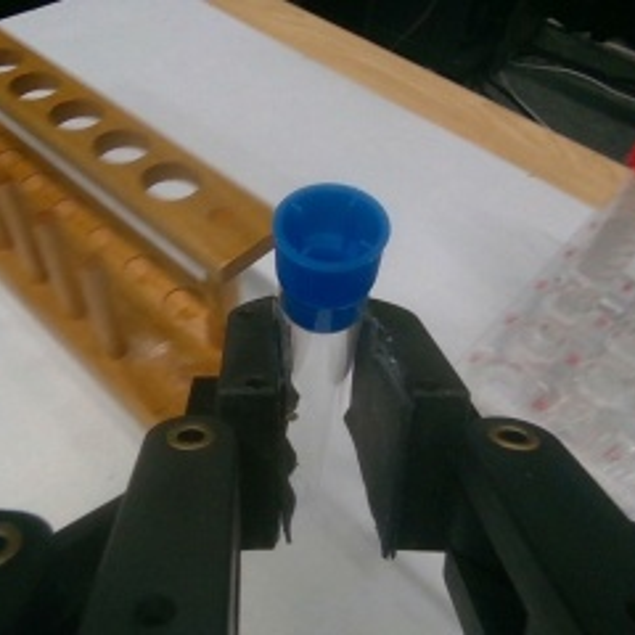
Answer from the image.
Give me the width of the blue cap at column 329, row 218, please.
Around 1.2 centimetres across.
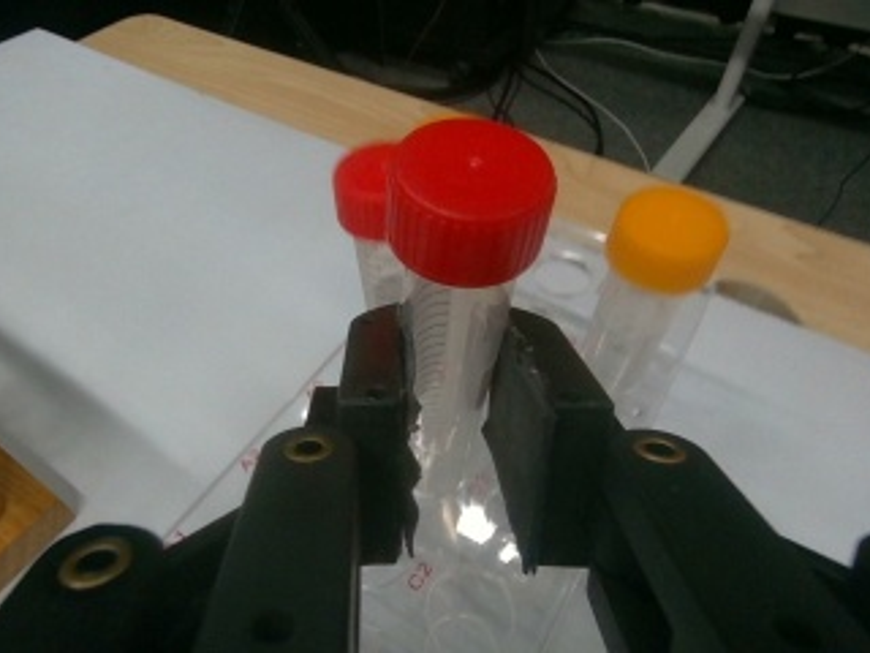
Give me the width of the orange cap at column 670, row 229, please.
Around 2.0 centimetres across.
